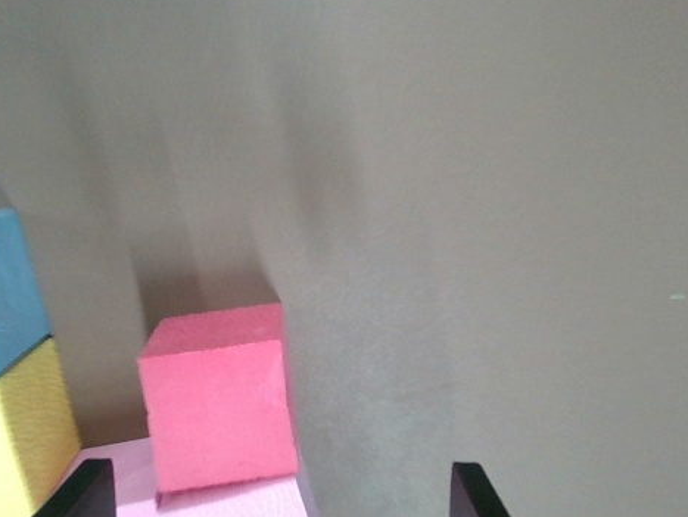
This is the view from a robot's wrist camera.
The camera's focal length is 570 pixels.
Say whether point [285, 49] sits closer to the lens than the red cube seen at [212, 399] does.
No
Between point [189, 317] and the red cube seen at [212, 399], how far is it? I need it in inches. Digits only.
2.6
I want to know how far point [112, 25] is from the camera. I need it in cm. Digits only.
24.9
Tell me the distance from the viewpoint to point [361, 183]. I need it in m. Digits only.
0.273
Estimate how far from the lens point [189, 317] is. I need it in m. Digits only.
0.269
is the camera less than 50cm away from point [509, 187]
Yes
